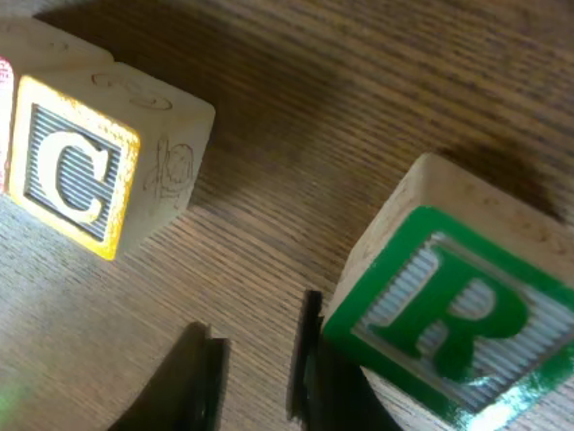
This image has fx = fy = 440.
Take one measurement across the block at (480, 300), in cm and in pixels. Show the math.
True size ≈ 3.9 cm
Opposite edges: (414, 398), (540, 213)
Size in the image = √((540 − 414)² + (398 − 213)²) = 224 px
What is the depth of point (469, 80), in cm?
7.9
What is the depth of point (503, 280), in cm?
6.2
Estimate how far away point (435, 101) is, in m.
0.082
